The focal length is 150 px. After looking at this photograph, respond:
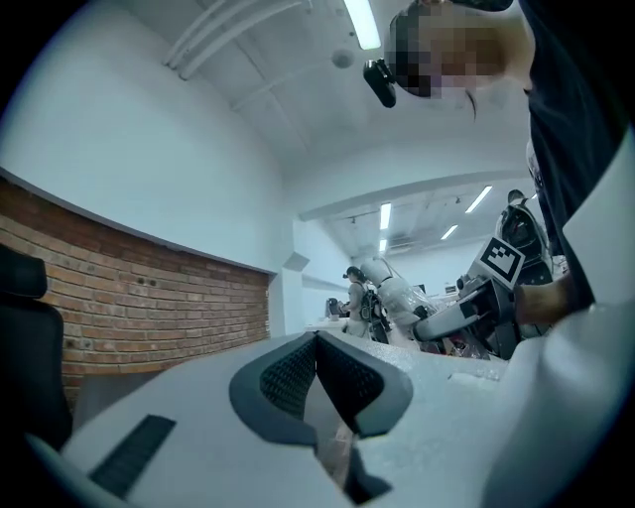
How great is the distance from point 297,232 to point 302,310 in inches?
37.56

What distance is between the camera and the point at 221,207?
1.06 metres

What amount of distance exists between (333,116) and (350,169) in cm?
92.4

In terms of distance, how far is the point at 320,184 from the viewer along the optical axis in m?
1.83

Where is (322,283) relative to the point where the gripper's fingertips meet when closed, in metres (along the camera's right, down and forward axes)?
(0.112, 0.535, 2.906)

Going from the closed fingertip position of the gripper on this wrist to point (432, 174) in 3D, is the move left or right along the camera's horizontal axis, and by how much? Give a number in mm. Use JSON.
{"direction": "right", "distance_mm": 1292}

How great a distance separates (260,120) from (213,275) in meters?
1.96

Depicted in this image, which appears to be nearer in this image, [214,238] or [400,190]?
[214,238]

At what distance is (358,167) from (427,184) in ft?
2.77

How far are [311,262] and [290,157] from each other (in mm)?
1780

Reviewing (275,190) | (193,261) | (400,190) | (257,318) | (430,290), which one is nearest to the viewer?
(193,261)

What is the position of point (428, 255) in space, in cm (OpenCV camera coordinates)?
(419.6, 3.3, 489.4)

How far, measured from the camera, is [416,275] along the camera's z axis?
492.2cm

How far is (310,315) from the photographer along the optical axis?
2416 millimetres

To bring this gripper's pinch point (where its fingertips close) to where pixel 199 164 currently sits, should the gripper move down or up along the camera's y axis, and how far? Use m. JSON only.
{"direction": "up", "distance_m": 0.755}

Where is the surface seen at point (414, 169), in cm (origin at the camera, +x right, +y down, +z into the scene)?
(112.1, -98.9, 140.9)

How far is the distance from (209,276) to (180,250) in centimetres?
29.2

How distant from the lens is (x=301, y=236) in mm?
1827

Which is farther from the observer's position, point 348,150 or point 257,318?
point 348,150

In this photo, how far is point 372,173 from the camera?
62.61 inches

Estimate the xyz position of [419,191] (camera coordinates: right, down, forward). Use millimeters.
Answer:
(1230, -757, 1519)

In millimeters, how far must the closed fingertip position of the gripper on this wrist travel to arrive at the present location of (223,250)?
1157

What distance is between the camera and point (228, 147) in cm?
117.5

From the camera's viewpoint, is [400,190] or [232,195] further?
[400,190]

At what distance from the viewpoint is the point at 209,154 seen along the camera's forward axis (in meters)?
0.96

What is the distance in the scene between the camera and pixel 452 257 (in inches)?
177.18

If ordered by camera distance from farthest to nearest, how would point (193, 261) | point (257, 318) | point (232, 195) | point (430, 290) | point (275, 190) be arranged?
point (430, 290)
point (275, 190)
point (257, 318)
point (232, 195)
point (193, 261)
